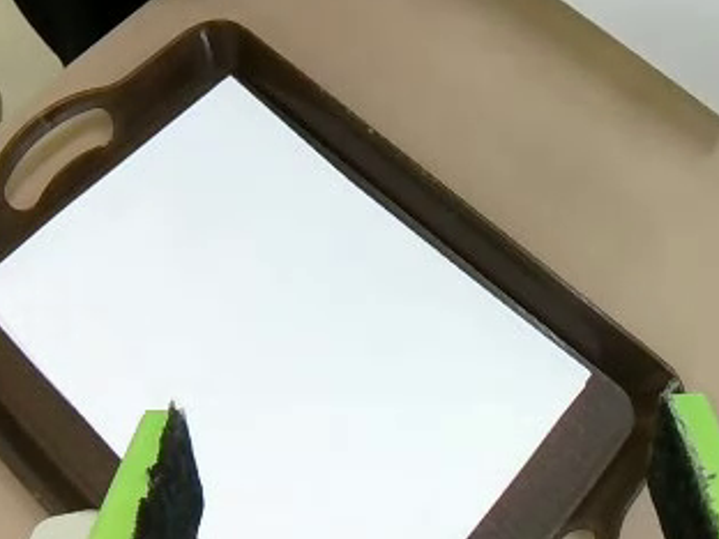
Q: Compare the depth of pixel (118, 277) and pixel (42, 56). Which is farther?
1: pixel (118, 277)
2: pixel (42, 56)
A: 2: pixel (42, 56)
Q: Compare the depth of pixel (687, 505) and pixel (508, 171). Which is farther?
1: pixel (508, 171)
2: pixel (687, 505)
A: 1: pixel (508, 171)
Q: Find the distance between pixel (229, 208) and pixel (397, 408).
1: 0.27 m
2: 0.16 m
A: 2: 0.16 m
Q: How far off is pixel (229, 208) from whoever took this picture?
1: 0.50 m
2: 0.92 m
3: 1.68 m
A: 1: 0.50 m
